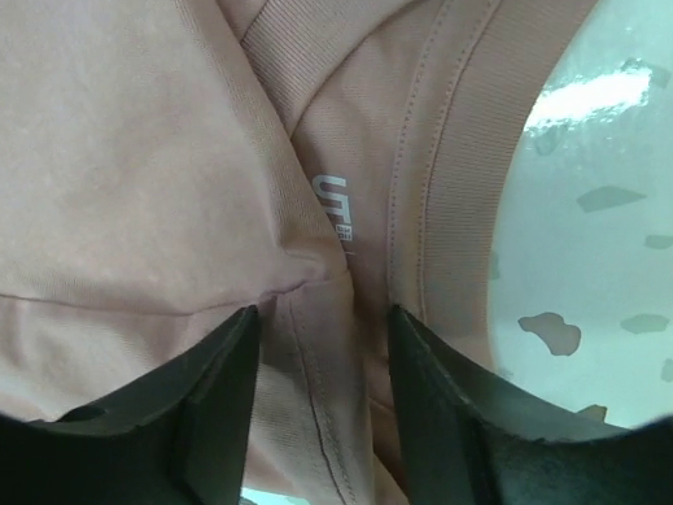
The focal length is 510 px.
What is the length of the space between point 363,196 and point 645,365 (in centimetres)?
9.7

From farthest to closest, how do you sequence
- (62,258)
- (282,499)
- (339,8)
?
(282,499), (62,258), (339,8)

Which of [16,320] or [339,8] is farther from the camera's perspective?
[16,320]

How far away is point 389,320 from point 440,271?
20mm

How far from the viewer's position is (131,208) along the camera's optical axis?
0.481ft

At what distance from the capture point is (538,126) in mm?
123

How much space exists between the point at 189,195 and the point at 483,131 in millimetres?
78

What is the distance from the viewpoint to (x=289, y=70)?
12.0cm

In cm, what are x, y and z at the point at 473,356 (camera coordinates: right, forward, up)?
(4.1, 15.4, -3.1)

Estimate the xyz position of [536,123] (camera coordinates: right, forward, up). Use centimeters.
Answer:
(4.8, 12.3, 3.1)

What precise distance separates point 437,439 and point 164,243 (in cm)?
9.8

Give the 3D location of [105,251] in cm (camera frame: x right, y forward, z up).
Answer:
(-7.1, 15.6, 0.0)

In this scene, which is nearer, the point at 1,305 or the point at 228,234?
the point at 228,234

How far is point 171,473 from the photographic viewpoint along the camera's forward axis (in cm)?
6.9

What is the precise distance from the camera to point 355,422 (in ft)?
0.47

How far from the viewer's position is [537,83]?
117 millimetres

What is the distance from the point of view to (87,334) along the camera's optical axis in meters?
0.17

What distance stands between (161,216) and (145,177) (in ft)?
0.04

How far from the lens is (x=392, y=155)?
126 millimetres

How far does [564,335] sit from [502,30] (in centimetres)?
8.7

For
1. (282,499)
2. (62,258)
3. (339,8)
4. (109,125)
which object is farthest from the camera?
(282,499)

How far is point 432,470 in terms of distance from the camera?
3.60 inches

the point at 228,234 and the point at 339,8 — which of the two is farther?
the point at 228,234
